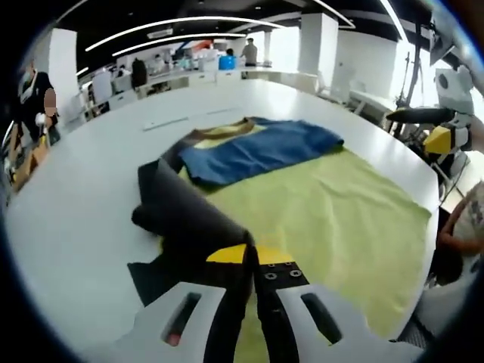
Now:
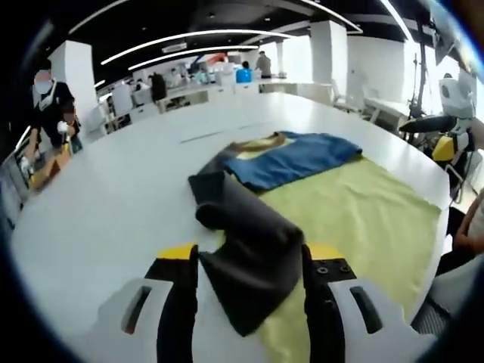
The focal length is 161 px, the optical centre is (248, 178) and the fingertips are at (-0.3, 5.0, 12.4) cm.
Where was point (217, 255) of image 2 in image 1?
[152, 267]
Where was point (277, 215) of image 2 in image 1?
[221, 217]
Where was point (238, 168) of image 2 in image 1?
[191, 159]
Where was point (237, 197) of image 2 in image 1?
[172, 196]
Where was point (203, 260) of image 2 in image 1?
[133, 273]
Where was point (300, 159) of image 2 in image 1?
[269, 150]
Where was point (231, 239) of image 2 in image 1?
[169, 249]
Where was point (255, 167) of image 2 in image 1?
[212, 158]
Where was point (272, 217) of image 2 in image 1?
[215, 219]
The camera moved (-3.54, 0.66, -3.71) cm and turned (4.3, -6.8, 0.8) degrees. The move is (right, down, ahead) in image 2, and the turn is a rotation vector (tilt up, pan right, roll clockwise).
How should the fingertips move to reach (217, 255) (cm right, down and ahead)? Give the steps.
Match in image 1: (152, 267)
Lens distortion: too large to triangulate
Depth by eye ≈ 15.2 cm
Right of the camera ≈ -3.3 cm
Down from the camera ≈ 8.0 cm
From the fingertips = (right, down, depth) - fingertips = (-3.3, 8.0, 15.2) - (-0.3, 5.0, 12.4) = (-3.0, 3.0, 2.8) cm
Between the fingers? no
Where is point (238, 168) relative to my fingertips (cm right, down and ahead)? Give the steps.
Match in image 1: (191, 159)
Lens distortion: too large to triangulate
Depth by eye ≈ 25.7 cm
Right of the camera = (x - centre x) * depth / focal length = (238 - 248) * 25.7 / 161 = -1.6 cm
Down from the camera = (y - centre y) * depth / focal length = (168 - 178) * 25.7 / 161 = -1.6 cm
From the fingertips = (right, down, depth) - fingertips = (-1.6, -1.6, 25.7) - (-0.3, 5.0, 12.4) = (-1.3, -6.6, 13.3) cm
Between the fingers? no
